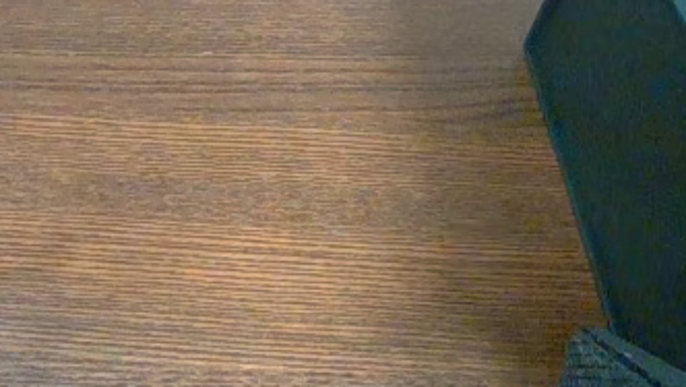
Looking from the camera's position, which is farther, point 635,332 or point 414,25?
point 414,25

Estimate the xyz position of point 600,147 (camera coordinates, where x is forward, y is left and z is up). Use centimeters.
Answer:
(24.1, -8.6, 1.6)

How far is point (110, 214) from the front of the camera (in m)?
0.23

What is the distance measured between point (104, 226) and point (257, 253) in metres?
0.06

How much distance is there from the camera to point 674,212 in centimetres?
20.2

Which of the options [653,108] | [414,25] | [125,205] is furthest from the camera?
[414,25]

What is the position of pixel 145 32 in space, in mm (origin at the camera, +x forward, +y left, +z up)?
(281, 86, 70)

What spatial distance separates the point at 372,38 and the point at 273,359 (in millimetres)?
149

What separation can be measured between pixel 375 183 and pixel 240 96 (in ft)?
0.21

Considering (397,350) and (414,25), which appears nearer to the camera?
(397,350)

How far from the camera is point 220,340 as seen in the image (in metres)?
0.22

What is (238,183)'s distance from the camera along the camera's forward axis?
0.25 m

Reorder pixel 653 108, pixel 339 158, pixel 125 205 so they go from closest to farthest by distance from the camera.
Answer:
pixel 653 108 → pixel 125 205 → pixel 339 158

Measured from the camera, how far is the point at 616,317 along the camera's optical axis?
0.23 m

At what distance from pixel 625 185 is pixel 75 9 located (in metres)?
0.23

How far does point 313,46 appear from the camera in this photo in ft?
0.95

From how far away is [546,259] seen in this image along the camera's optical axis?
0.25 m

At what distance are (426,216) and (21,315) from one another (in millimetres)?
144

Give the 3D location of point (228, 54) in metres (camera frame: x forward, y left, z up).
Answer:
(0.280, 0.049, 0.059)

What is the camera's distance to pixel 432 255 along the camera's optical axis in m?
0.24

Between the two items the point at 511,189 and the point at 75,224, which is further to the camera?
the point at 511,189

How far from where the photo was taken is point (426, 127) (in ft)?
0.90

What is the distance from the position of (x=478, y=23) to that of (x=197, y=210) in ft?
0.52
